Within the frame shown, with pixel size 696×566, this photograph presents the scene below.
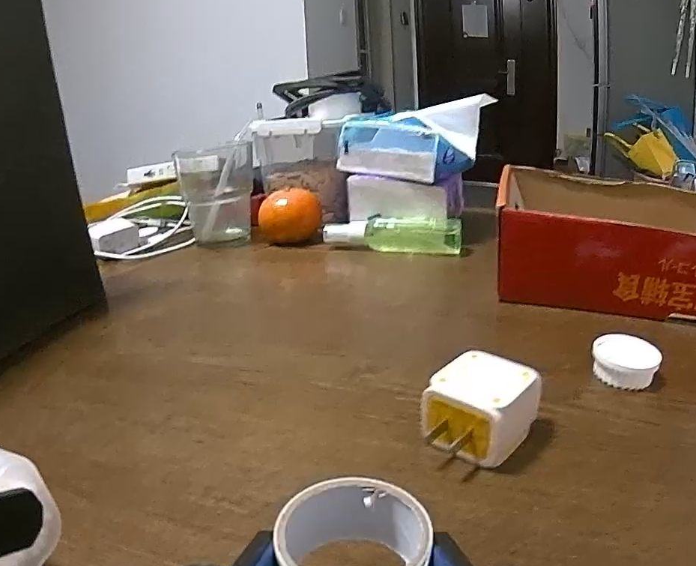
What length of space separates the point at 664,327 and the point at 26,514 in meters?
0.396

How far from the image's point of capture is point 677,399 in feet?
0.888

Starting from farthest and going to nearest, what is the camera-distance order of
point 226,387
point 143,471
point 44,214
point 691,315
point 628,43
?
1. point 628,43
2. point 44,214
3. point 691,315
4. point 226,387
5. point 143,471

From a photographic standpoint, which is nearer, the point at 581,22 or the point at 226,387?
the point at 226,387

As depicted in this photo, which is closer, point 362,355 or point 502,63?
point 362,355

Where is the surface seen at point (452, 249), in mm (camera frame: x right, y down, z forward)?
(95, -33, 511)

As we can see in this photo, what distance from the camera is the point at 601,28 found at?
2.551 meters

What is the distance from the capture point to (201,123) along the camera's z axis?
2.947m

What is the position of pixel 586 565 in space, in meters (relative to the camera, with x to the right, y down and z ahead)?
(0.089, 0.100, 0.172)

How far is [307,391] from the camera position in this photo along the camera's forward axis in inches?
11.81

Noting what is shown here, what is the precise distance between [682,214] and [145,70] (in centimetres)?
306.4

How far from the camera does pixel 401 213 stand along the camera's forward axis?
0.539m

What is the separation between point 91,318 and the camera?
1.424 ft

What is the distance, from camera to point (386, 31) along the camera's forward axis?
3949 millimetres

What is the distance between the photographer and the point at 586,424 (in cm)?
25.6

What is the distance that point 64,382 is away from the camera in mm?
331

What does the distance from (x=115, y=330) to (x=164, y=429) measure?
0.520 feet

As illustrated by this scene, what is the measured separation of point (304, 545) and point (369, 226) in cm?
41.0

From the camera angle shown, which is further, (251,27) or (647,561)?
(251,27)

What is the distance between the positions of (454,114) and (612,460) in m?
0.413

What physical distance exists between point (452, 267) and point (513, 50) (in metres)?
4.478

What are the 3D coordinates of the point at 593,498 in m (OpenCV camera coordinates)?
(0.104, 0.086, 0.205)

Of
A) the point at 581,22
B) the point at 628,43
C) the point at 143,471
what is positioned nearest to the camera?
the point at 143,471
